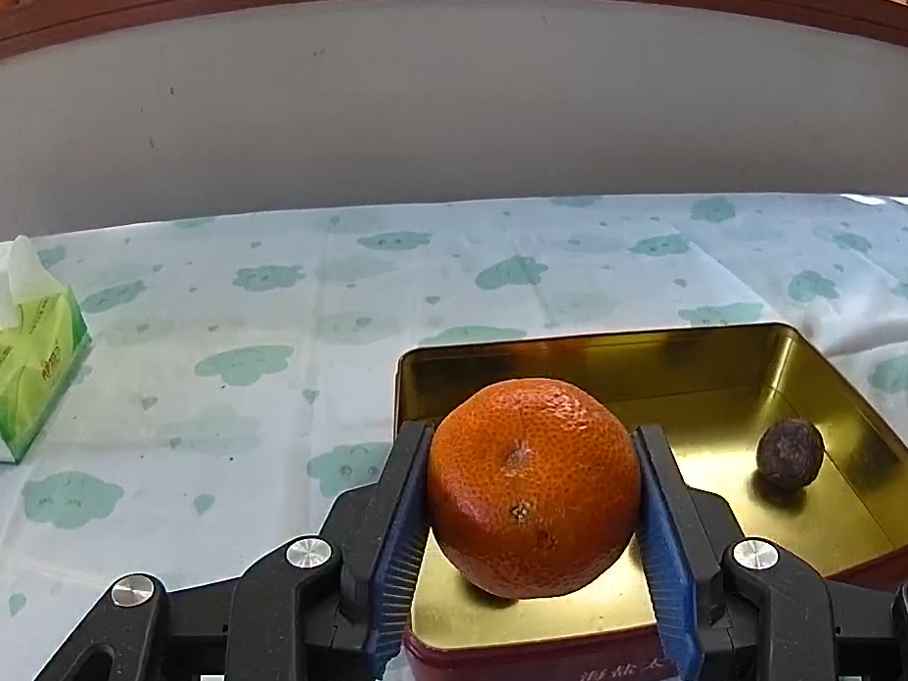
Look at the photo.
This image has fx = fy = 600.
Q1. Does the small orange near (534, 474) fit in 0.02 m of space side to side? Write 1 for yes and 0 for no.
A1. 0

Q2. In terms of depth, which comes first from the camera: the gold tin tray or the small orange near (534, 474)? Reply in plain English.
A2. Checking the gold tin tray against the small orange near (534, 474), the one with less depth is the small orange.

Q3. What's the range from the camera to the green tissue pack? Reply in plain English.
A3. Seen from the camera, the green tissue pack lies at a depth of 0.283 m.

